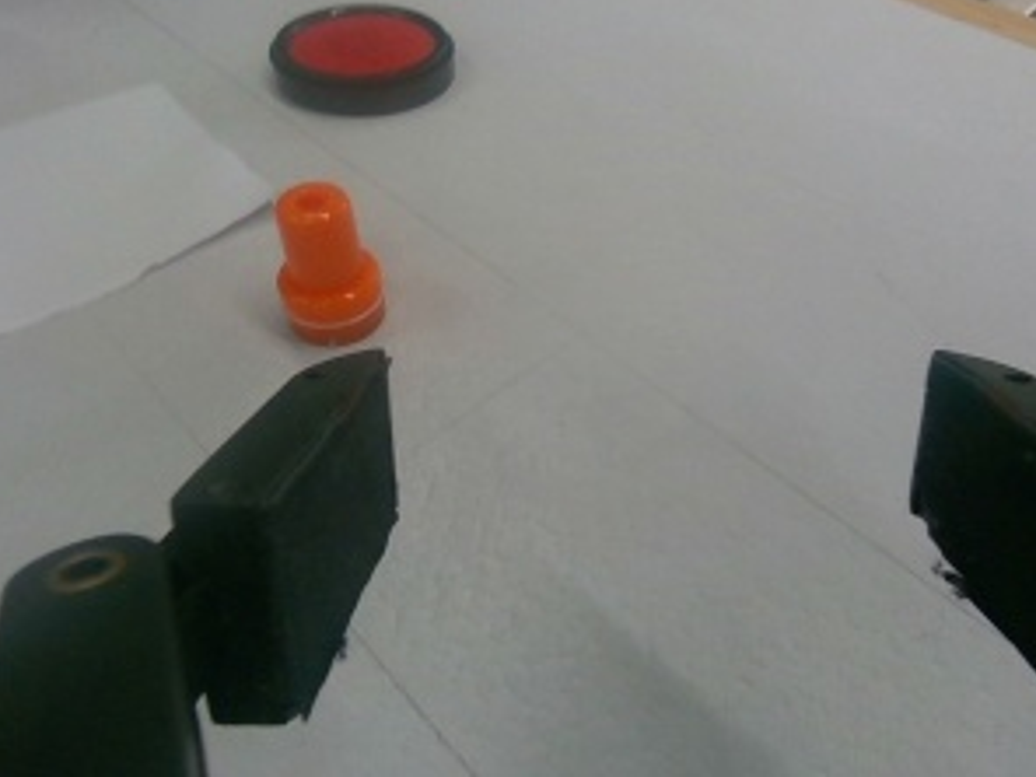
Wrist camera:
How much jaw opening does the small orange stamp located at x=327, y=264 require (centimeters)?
2.4 cm
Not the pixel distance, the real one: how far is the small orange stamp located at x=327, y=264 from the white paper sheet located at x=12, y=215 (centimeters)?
12.1 cm
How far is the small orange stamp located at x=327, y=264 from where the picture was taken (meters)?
0.186 m
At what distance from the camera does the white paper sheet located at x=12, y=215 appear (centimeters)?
22.9 cm
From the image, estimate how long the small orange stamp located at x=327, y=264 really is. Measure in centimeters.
4.0 cm
